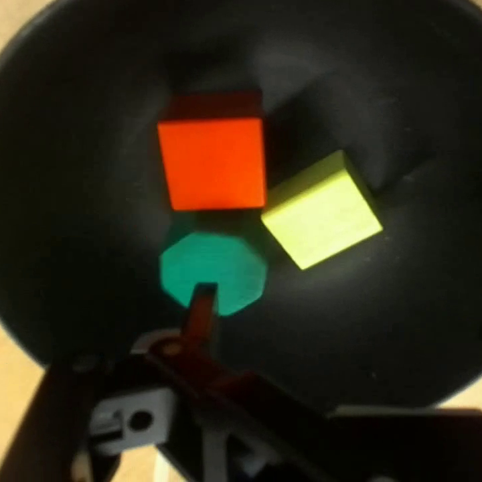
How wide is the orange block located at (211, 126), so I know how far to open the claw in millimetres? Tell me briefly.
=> 32 millimetres or so.
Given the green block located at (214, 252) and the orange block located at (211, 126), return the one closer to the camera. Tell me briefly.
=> Looks like the orange block.
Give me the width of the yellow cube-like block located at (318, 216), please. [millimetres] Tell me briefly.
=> 36 millimetres or so.
